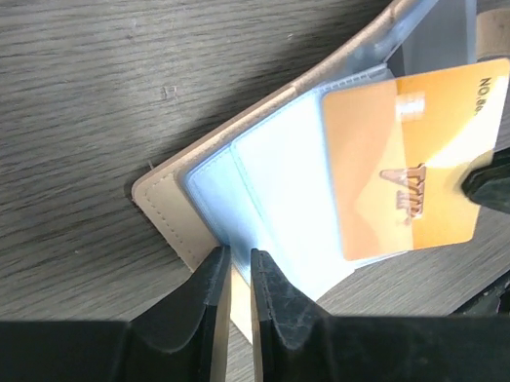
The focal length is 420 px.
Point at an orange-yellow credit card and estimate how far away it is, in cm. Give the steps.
Pixel: (411, 126)
Edge pixels: (332, 176), (493, 148)
Size in pixels = √((493 - 332)² + (176 - 148)²) = 163 px
Physical size ≈ 5.4 cm
Depth = focal length · physical size / size in pixels = 420 · 5.4 / 163 = 13.9 cm
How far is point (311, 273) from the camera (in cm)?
17.3
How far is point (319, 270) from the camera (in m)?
0.174
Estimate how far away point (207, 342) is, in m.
0.081
